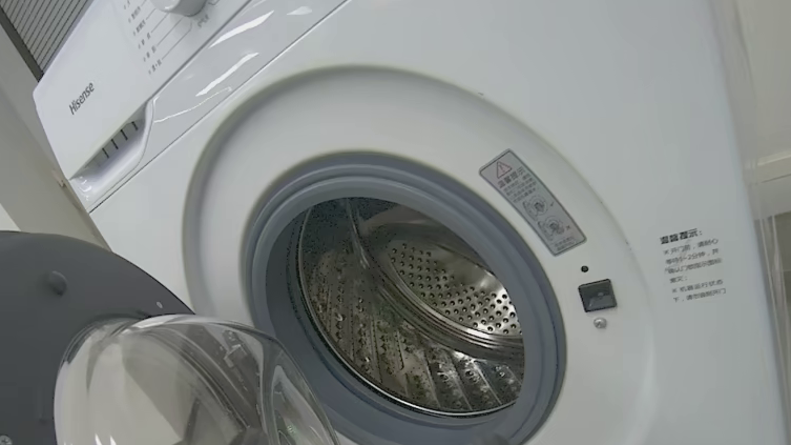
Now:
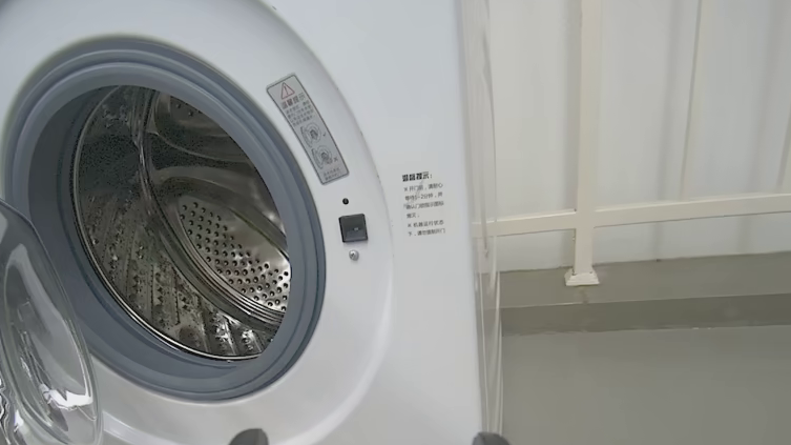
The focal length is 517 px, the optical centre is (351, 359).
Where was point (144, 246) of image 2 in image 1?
[363, 299]
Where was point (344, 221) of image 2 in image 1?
[584, 289]
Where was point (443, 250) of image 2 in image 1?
[724, 311]
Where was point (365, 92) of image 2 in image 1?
[599, 158]
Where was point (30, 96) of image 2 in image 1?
[257, 219]
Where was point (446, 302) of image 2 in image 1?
[735, 370]
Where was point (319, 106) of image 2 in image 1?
[544, 178]
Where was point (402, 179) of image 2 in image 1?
[661, 242]
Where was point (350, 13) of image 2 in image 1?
[570, 77]
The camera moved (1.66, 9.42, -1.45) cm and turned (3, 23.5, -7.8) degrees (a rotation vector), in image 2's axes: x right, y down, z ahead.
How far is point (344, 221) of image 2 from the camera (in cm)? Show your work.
In image 1: (584, 289)
Lens distortion: small
Without the rotation = (584, 289) rotated by (-3, -23.5, 7.8) degrees = (363, 337)
Shift in y = 337 - 221 = 116 px
Pixels from centre = 337 - 359 = -22 px
Depth = (focal length * move down - pixels from centre * move ahead) / shift = (517 * 9.42 - (-22) * (-1.45)) / 116 = (4870.14 - 31.9) / 116 = 4838.24 / 116 = 41.7 cm
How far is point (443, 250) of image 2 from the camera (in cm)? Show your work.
In image 1: (724, 311)
Lens distortion: small
Without the rotation = (724, 311) rotated by (-3, -23.5, 7.8) degrees = (465, 374)
Shift in y = 374 - 250 = 124 px
Pixels from centre = 374 - 359 = 15 px
Depth = (focal length * move down - pixels from centre * move ahead) / shift = (517 * 9.42 - 15 * (-1.45)) / 124 = (4870.14 - (-21.75)) / 124 = 4891.89 / 124 = 39.5 cm
